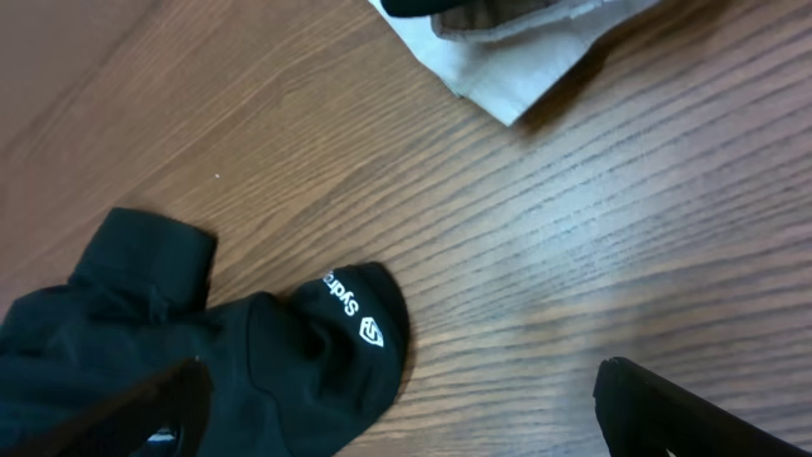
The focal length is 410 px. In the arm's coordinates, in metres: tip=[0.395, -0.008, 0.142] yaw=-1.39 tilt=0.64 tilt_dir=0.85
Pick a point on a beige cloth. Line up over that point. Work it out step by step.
Beige cloth: at (500, 46)
Where the gripper would land: (516, 304)
Offset right in the image ≈ 0.004 m
Offset up in the image ≈ 0.123 m
Image right, in the arm's axes = (cos(yaw), sin(yaw)) = (cos(-1.39), sin(-1.39)) = (0.180, -0.984)
Image up, in the arm's axes = (-sin(yaw), cos(yaw)) = (0.984, 0.180)
Move = offset right × image right + offset up × image up = 0.004 × (0.180, -0.984) + 0.123 × (0.984, 0.180) = (0.122, 0.018) m
Target = tip + move = (0.395, -0.008) + (0.122, 0.018) = (0.517, 0.010) m
Distance to move = √(0.122² + 0.018²) = 0.123 m
Lined up before moving (within 0.02 m)? 0.123 ≥ 0.02, so no
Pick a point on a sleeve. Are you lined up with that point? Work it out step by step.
Sleeve: at (327, 343)
Where the gripper would land: (516, 304)
Offset right in the image ≈ -0.110 m
Offset up in the image ≈ -0.028 m
Image right, in the arm's axes = (cos(yaw), sin(yaw)) = (cos(-1.39), sin(-1.39)) = (0.180, -0.984)
Image up, in the arm's axes = (-sin(yaw), cos(yaw)) = (0.984, 0.180)
Move = offset right × image right + offset up × image up = -0.110 × (0.180, -0.984) + (-0.028) × (0.984, 0.180) = (-0.047, 0.103) m
Target = tip + move = (0.395, -0.008) + (-0.047, 0.103) = (0.348, 0.095) m
Distance to move = √((-0.047)² + 0.103²) = 0.113 m
Lined up (within 0.02 m)? 0.113 ≥ 0.02, so no
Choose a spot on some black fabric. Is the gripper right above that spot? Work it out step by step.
Black fabric: at (99, 330)
Where the gripper would land: (516, 304)
Offset right in the image ≈ -0.323 m
Offset up in the image ≈ -0.036 m
Image right, in the arm's axes = (cos(yaw), sin(yaw)) = (cos(-1.39), sin(-1.39)) = (0.180, -0.984)
Image up, in the arm's axes = (-sin(yaw), cos(yaw)) = (0.984, 0.180)
Move = offset right × image right + offset up × image up = -0.323 × (0.180, -0.984) + (-0.036) × (0.984, 0.180) = (-0.094, 0.311) m
Target = tip + move = (0.395, -0.008) + (-0.094, 0.311) = (0.301, 0.303) m
Distance to move = √((-0.094)² + 0.311²) = 0.325 m
Lined up (within 0.02 m)? 0.325 ≥ 0.02, so no
